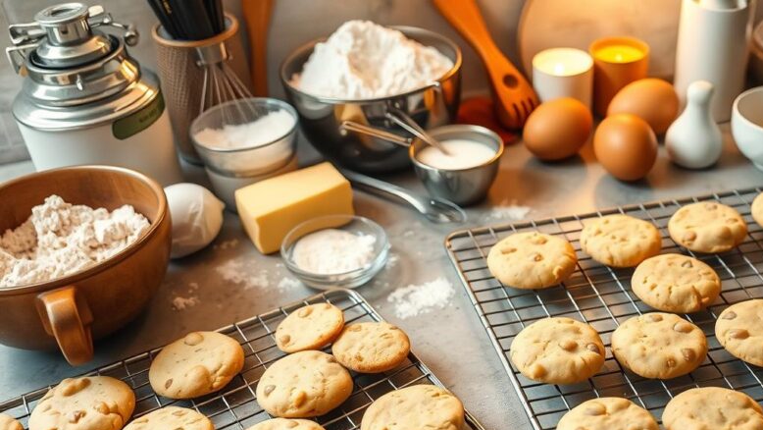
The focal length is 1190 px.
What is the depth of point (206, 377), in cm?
102.3
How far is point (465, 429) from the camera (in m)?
1.00
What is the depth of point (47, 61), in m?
1.11
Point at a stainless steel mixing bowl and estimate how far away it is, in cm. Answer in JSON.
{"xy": [374, 111], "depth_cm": 123.0}
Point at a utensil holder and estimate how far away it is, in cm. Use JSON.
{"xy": [197, 77], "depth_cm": 123.1}
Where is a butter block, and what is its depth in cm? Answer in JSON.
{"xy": [291, 203], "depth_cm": 117.7}
